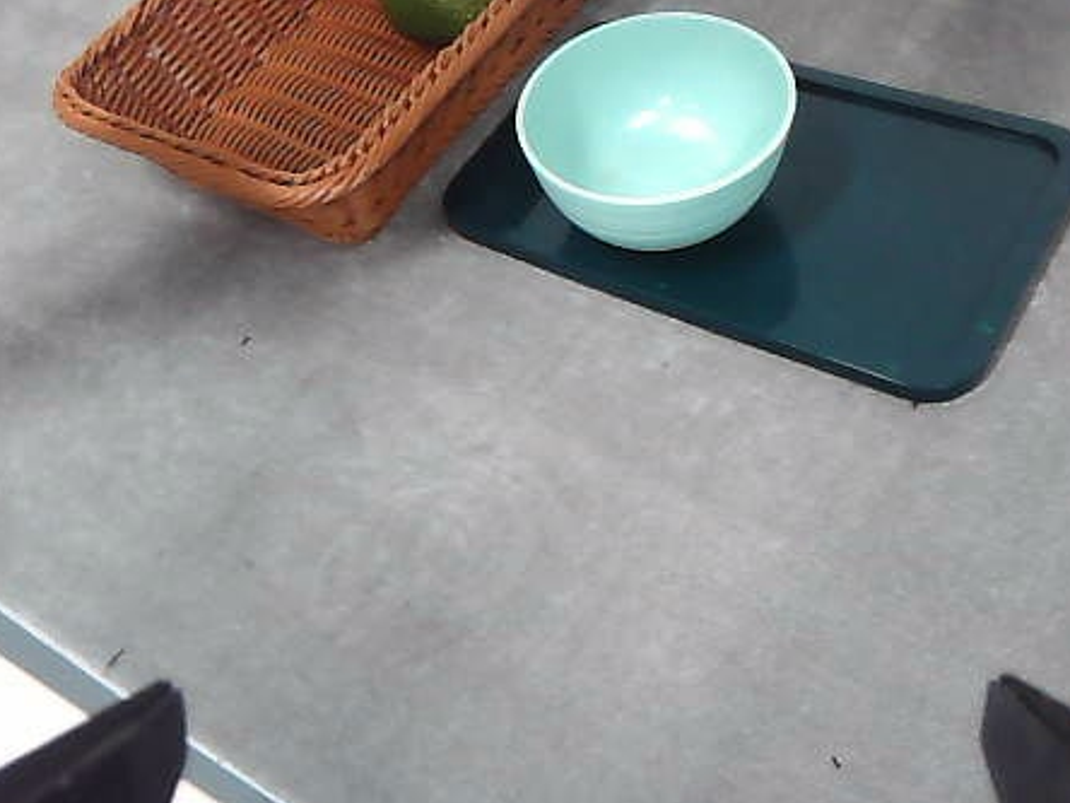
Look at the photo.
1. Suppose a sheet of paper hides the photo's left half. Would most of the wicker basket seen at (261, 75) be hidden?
yes
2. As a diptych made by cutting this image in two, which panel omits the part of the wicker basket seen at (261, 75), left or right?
right
